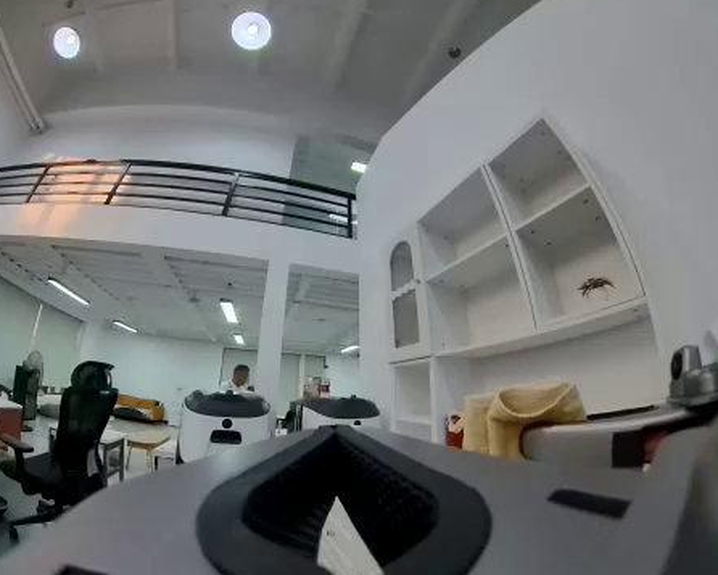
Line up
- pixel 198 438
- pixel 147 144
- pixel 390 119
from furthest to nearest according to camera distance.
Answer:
pixel 390 119 → pixel 147 144 → pixel 198 438

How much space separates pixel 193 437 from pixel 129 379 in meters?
6.083

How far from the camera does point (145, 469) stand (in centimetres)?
198.5

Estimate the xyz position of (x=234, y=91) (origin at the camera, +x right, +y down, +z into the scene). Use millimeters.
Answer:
(-1838, -3123, 2943)

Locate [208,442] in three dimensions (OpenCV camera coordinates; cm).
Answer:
(-76.9, 80.8, 98.0)

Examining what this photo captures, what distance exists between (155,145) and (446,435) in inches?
179.31

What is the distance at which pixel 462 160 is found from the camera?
50.53 inches

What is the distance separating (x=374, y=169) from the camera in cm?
262.6

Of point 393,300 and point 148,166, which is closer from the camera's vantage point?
point 393,300

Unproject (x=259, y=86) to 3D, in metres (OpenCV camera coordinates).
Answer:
(-1.422, -3.144, 2.985)

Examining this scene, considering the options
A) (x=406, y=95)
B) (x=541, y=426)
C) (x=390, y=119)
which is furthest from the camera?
(x=390, y=119)

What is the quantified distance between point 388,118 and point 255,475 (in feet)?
15.364

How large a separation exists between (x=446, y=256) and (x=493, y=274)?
25.3 cm

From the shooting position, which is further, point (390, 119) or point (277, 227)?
point (390, 119)

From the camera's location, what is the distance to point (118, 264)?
2.576 meters

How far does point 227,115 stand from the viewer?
10.308 ft

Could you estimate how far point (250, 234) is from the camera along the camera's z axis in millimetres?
2386

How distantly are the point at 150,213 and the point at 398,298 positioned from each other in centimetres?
268.6

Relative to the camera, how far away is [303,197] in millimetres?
3055

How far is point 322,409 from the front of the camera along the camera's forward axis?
1.406 meters

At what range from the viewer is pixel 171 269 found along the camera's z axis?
2.811 meters

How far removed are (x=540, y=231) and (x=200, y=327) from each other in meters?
5.816

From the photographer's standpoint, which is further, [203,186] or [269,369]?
[203,186]
